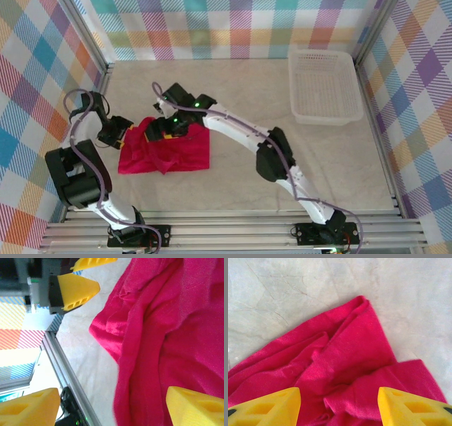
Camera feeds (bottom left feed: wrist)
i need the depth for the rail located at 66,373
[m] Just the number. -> 0.387
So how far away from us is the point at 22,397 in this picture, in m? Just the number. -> 0.076
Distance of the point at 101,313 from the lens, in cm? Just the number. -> 26.3
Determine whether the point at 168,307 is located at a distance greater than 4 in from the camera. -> Yep.
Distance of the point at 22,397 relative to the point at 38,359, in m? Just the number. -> 0.515
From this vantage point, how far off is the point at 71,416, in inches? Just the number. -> 13.2
